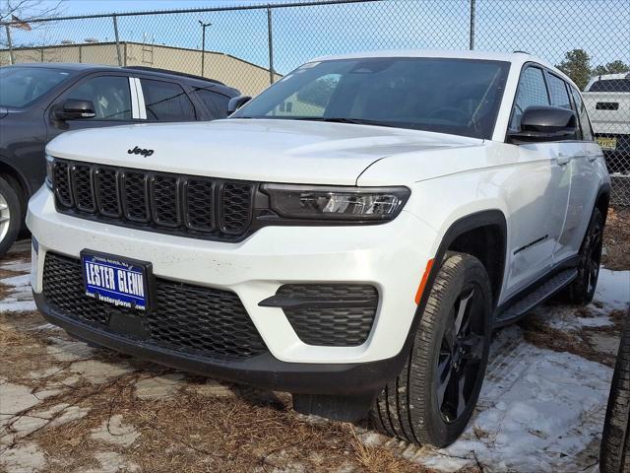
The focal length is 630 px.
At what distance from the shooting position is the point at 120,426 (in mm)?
2619

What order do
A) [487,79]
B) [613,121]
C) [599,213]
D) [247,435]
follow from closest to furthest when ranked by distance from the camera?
[247,435], [487,79], [599,213], [613,121]

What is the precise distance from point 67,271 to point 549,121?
223 cm

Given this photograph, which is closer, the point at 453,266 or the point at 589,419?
the point at 453,266

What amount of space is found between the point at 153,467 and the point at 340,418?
72 centimetres

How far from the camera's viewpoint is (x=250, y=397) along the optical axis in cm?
290

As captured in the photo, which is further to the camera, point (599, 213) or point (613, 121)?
point (613, 121)

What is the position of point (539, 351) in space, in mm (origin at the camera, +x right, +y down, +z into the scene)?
(1320, 673, 3693)

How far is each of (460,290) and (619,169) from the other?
711cm

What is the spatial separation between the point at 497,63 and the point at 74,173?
2.23 metres

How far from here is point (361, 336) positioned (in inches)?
81.2

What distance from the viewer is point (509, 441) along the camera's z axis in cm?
260

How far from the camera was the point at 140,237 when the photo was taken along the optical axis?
7.41 feet

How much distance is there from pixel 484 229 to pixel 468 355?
1.79ft

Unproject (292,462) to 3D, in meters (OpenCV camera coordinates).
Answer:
(-0.08, 0.85, 2.38)

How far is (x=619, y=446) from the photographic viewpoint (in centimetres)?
204

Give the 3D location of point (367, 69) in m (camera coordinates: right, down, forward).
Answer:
(0.30, -0.95, 3.58)

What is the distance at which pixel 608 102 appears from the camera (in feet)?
28.1

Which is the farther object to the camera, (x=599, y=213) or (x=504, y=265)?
(x=599, y=213)

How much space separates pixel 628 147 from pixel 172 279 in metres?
7.91

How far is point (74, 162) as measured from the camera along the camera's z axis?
8.44 ft

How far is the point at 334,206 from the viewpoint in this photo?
6.71 feet

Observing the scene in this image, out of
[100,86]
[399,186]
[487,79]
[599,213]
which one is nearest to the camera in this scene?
[399,186]
